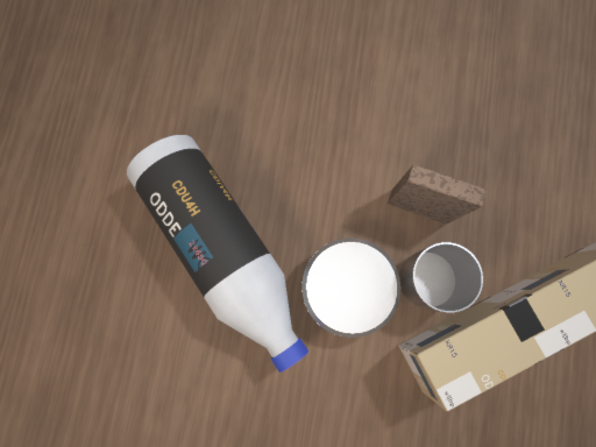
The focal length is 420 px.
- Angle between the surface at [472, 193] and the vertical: 90°
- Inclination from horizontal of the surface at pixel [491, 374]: 0°
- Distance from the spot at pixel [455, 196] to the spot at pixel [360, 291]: 11.0 centimeters
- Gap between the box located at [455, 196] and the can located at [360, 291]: 4.7 centimeters
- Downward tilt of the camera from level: 80°
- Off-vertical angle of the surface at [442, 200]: 0°
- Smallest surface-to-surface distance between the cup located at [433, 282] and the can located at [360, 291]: 0.5 centimeters
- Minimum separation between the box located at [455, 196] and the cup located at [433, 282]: 2.9 centimeters
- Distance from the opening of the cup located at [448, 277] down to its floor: 5.5 centimeters
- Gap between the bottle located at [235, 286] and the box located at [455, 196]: 11.9 centimeters
